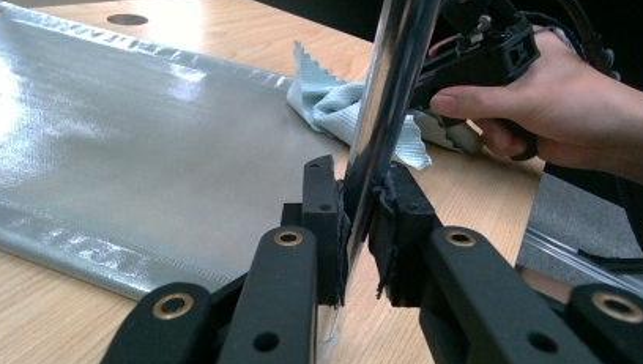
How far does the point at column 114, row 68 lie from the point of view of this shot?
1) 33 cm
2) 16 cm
1
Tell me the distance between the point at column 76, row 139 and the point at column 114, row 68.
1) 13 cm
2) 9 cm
1
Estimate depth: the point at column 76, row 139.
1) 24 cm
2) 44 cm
1
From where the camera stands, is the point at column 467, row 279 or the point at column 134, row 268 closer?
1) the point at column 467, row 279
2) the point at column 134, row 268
1
